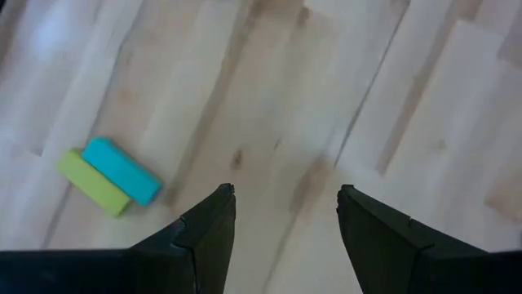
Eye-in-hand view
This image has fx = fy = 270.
Input: Suppose two grippers wait at opposite side edges of the image. Which one, right or left, has the shorter reach to the cyan block seen at 134,180?
Output: Left.
Input: If the camera pans right, does the yellow-green block seen at 80,172 leave the frame later or earlier than whatever is at the centre right now?
Output: Earlier.
Input: If this image were projected onto a see-through screen, is the cyan block seen at 134,180 on the right or left for viewers behind the screen?
Output: Right.
